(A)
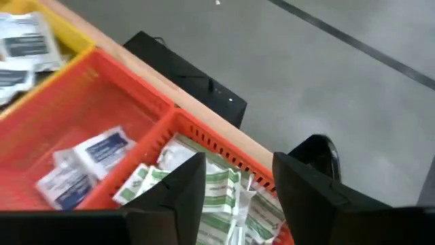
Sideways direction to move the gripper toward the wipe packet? Left.
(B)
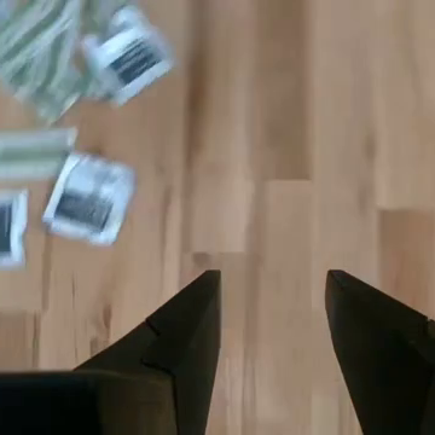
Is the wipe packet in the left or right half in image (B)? Left.
